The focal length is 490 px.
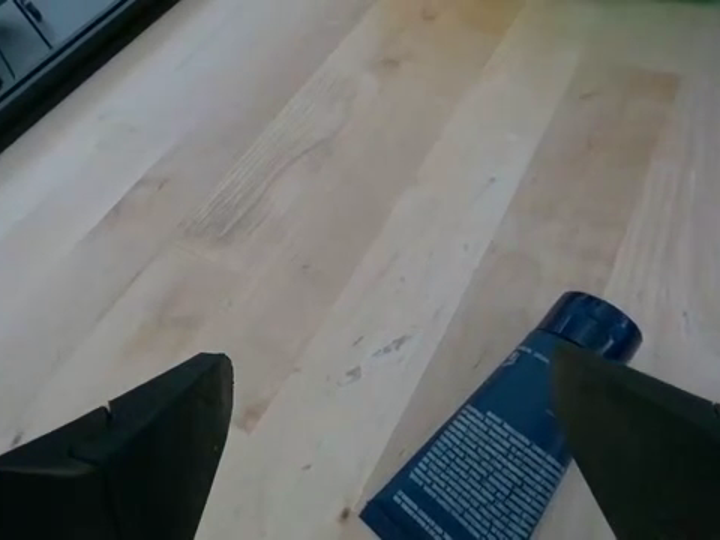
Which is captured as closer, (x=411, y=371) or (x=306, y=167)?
(x=411, y=371)

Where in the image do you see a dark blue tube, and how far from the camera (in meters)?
(497,440), 0.151 meters

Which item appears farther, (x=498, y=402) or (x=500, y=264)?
(x=500, y=264)

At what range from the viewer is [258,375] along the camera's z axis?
19.2 cm

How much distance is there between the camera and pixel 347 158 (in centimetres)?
25.2

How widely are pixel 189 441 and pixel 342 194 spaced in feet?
0.57

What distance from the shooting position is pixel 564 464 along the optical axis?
0.15 m

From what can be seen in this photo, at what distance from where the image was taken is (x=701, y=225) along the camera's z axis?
0.20 m

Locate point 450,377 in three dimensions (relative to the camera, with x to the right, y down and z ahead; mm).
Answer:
(33, 40, 180)

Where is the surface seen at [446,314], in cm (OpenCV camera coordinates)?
(3.4, 1.8, 19.5)

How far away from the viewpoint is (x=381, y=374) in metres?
0.18

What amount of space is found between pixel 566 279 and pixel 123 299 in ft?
0.64

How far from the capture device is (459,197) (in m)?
0.23

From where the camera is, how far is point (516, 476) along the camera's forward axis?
0.15 meters

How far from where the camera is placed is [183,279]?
22.4 centimetres

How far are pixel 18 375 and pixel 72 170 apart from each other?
0.432 feet

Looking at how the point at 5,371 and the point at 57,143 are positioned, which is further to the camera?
the point at 57,143

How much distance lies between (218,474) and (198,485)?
97 millimetres
